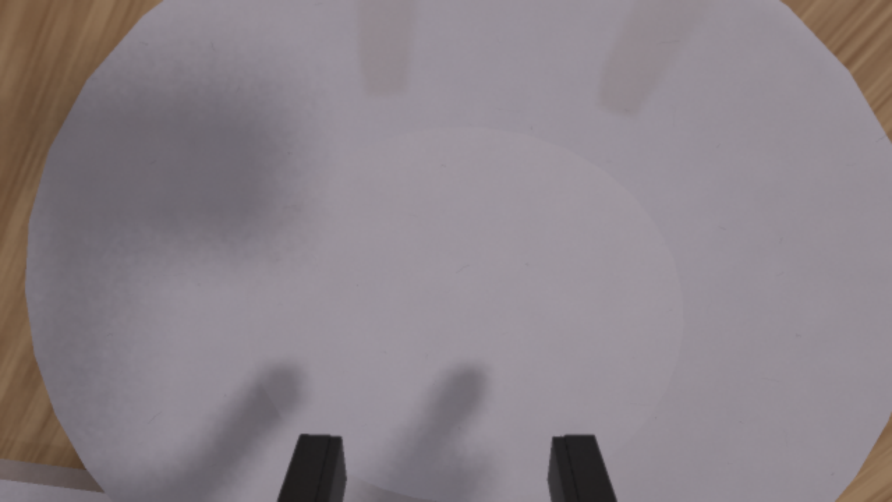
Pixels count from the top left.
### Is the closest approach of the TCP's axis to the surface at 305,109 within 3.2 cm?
No

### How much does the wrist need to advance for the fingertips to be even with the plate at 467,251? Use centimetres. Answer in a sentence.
The along-axis distance from the fingertips to the plate at 467,251 works out to 5.0 cm.

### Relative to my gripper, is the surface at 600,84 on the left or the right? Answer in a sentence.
In the photo, the surface at 600,84 is found to the right of the gripper.

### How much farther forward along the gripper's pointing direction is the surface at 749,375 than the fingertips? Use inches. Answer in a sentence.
For the fingertips to be even with the surface at 749,375, the arm must advance 1.5 in.

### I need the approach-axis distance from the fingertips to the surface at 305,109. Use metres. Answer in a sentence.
Ignoring sideways offset, the surface at 305,109 is ahead of the fingertips along the approach axis by 0.048 m.

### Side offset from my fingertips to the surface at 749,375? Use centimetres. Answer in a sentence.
The side offset from the fingertips to the surface at 749,375 works out to 7.4 cm right.

